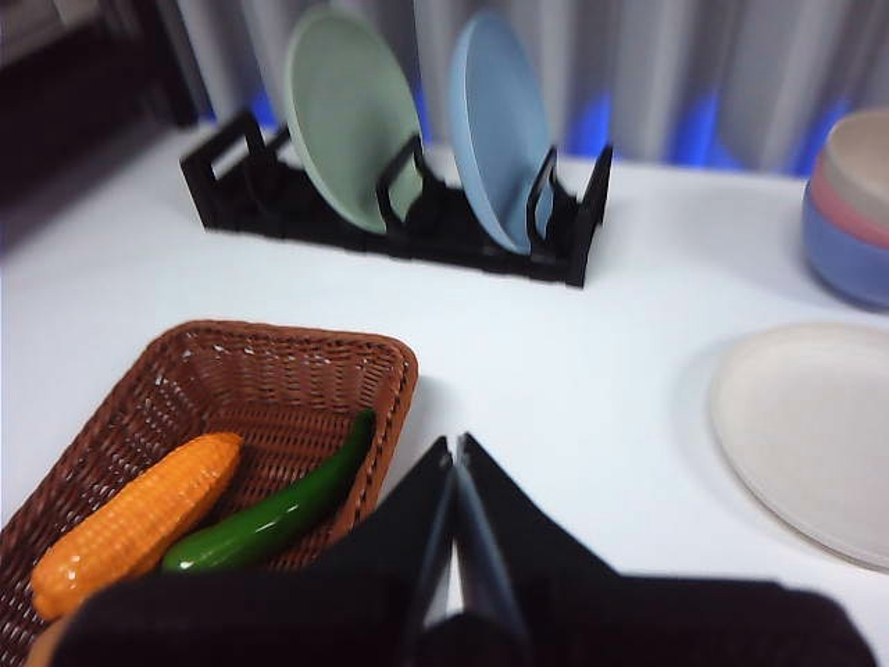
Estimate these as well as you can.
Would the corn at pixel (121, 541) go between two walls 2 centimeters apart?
No
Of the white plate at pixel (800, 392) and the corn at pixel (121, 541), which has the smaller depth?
corn
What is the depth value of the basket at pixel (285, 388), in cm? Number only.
46.3
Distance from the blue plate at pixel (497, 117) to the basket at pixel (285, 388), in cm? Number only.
31.1
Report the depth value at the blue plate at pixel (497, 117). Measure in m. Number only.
0.575
